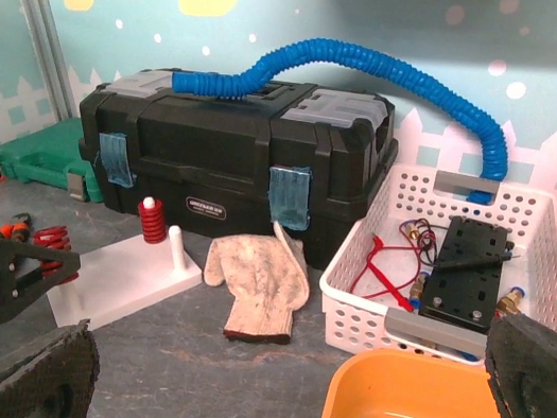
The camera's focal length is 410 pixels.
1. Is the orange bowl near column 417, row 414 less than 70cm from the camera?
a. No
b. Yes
b. Yes
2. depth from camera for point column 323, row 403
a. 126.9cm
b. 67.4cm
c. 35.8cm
c. 35.8cm
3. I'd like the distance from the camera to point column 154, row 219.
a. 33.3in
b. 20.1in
b. 20.1in
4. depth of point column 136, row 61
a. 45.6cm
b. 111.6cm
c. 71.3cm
c. 71.3cm
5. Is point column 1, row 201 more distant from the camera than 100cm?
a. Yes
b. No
b. No
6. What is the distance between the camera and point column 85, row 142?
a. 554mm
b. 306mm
a. 554mm
